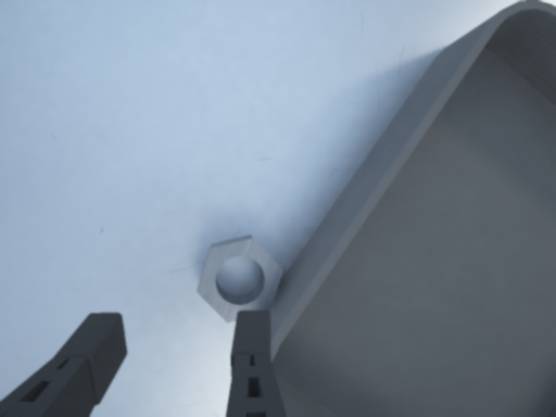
<question>Compared with the jaws, is the tray located at [439, 248] on the left or the right?</question>
<answer>Going by the photo, right.</answer>
<question>Figure out the distance from the fingertips to pixel [450, 205].</question>
<answer>Around 18.2 centimetres to pixel [450, 205].</answer>
<question>Would pixel [215, 388] remain out ahead of the end effector after it moves 4 centimetres forward?</question>
<answer>Yep</answer>
<question>Is 6.6 centimetres more than the distance from the fingertips to the nut located at [245, 300]?</question>
<answer>Nope</answer>
<question>How far apart are the jaw tips and pixel [149, 236]?</question>
<answer>Approximately 11.2 centimetres.</answer>
<question>How far away along the pointing direction is the tray located at [439, 248] from the gripper fingertips?</question>
<answer>Looks like 12.1 centimetres.</answer>
